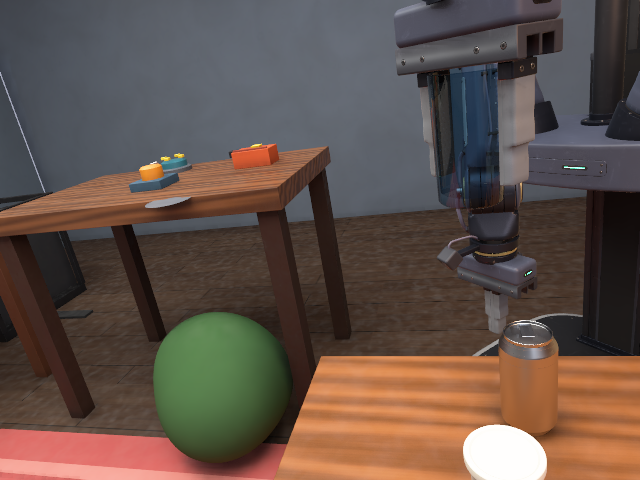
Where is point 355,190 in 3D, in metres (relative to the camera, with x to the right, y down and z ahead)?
(0.264, -0.368, 3.373)

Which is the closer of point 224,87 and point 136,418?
point 136,418

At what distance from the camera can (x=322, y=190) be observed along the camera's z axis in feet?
5.427

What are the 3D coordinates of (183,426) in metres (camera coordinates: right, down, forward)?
(-0.361, 0.494, 1.200)

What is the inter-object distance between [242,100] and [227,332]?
2.445 meters

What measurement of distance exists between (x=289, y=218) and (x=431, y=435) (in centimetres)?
305.9

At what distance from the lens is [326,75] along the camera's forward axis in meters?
3.124

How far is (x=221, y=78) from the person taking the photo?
330.1 centimetres

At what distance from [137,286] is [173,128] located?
1886 millimetres

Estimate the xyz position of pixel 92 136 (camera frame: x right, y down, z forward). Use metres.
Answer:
(-1.869, -0.850, 3.724)

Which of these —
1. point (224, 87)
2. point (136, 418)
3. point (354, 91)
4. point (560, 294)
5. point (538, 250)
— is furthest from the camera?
point (224, 87)

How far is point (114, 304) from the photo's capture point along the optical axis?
2.610 meters

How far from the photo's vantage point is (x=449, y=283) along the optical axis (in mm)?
2179

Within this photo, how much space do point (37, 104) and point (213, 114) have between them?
61.72 inches

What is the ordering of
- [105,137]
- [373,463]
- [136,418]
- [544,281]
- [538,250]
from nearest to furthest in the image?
[373,463] → [136,418] → [544,281] → [538,250] → [105,137]

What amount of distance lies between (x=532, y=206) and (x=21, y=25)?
13.207ft

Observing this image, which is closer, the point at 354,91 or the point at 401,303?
the point at 401,303

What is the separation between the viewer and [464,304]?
6.472ft

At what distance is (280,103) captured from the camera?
3.267 m

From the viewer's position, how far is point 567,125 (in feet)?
3.087

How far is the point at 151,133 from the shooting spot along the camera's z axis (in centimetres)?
359.0

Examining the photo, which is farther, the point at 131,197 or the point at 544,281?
the point at 544,281

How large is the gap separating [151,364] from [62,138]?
2.731 metres
